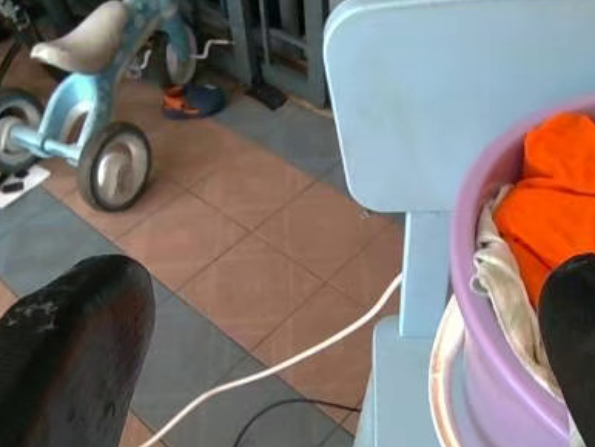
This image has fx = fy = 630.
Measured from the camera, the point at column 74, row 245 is 47.4 inches away.
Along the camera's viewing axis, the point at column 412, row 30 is 18.0 inches out.
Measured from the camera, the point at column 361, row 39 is 18.3 inches away.
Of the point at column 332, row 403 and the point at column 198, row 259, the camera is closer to the point at column 332, row 403.
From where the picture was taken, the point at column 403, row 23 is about 18.0 inches away.
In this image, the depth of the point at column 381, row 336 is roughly 27.2 inches.
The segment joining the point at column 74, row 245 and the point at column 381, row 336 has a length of 28.9 inches.
